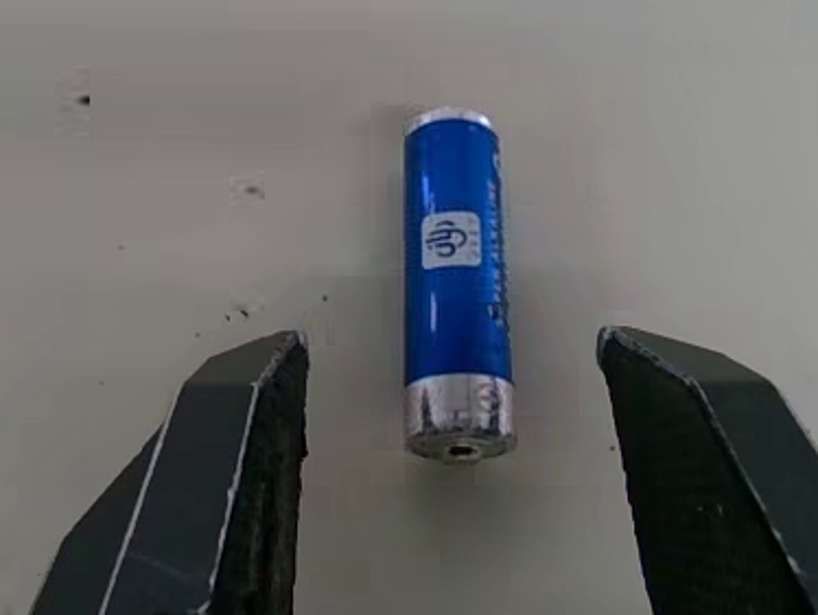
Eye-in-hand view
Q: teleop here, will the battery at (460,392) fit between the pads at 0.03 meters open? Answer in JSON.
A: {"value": true}
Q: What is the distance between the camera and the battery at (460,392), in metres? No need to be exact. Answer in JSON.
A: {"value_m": 0.11}
